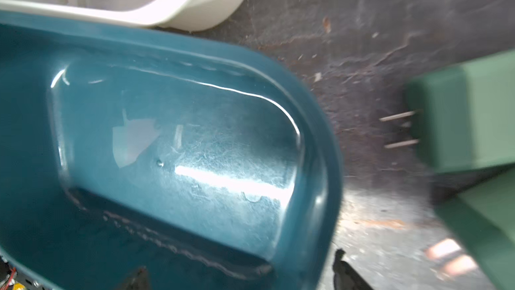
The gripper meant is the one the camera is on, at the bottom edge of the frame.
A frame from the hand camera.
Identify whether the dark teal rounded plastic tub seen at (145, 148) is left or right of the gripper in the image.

left

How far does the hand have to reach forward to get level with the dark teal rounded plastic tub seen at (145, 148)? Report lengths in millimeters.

106

